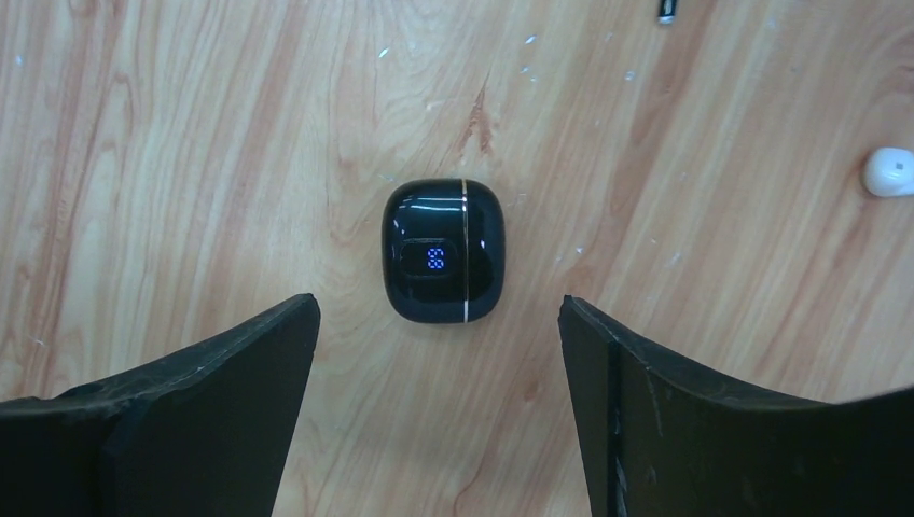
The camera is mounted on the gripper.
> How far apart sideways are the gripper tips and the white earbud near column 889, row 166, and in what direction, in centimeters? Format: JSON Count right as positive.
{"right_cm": 17.5}
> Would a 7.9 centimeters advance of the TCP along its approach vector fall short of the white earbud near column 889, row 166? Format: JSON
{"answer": false}
